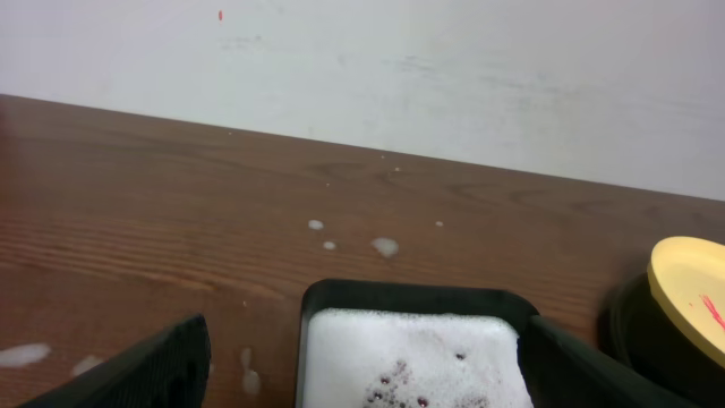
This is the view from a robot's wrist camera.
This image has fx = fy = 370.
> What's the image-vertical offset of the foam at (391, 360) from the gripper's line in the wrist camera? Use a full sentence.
The gripper-frame vertical offset from the gripper line to the foam at (391, 360) comes out to 0.145 meters down.
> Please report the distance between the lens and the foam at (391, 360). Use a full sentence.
The scene depth at the foam at (391, 360) is 0.264 meters.
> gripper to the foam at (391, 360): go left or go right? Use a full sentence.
The side of the gripper that the foam at (391, 360) is on is the right.
